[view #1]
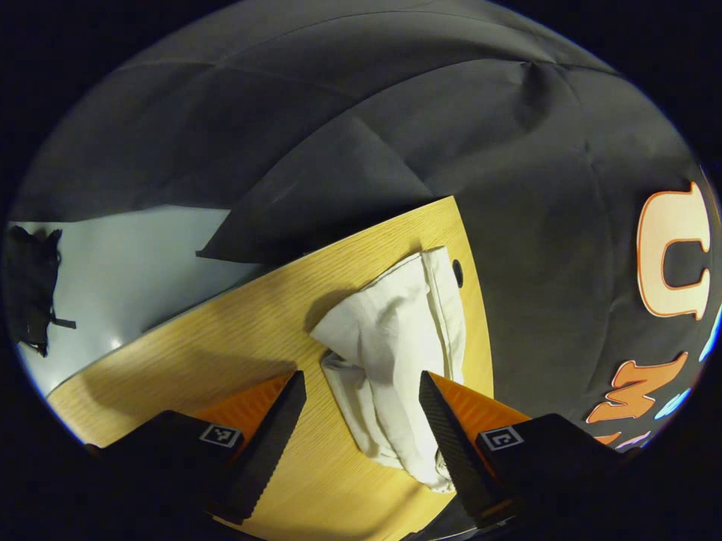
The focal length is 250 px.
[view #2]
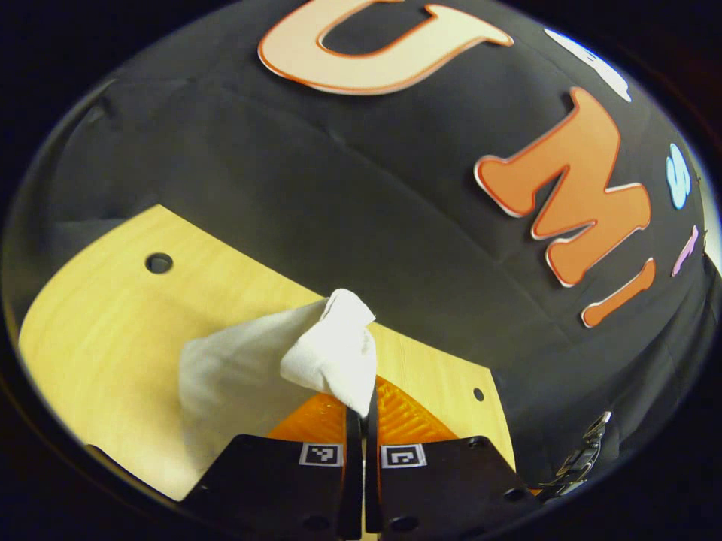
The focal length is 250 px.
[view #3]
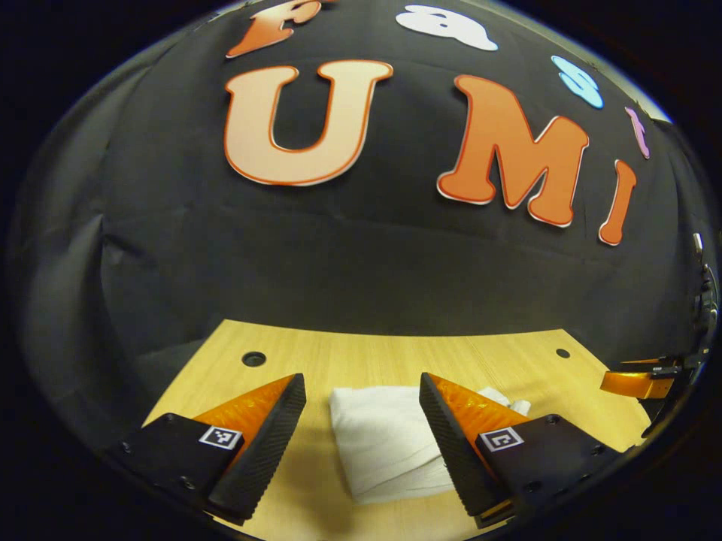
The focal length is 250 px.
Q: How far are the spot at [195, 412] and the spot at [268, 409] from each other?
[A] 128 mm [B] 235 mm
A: [B]
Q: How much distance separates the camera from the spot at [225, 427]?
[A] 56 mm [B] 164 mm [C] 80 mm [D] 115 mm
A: [C]
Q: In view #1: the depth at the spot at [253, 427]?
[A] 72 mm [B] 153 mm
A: [A]
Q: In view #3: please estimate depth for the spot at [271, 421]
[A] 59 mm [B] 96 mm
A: [B]
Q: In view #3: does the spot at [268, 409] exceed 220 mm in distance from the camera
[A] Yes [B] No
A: [B]
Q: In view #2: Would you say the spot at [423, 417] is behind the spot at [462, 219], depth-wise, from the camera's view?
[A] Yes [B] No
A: [B]
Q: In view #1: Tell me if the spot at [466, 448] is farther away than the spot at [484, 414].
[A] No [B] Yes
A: [A]
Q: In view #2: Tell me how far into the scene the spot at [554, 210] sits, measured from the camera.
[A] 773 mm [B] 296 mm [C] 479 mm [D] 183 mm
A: [B]
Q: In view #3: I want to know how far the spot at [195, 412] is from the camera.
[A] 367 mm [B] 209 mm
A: [B]
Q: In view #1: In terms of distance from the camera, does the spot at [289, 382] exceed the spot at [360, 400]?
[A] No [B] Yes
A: [A]
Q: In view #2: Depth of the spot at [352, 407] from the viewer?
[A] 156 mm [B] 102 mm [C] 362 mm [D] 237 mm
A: [B]
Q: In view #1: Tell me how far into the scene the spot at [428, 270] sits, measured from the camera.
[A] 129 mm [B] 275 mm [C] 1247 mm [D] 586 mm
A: [B]
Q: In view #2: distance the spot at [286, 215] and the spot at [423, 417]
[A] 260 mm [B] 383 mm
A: [B]
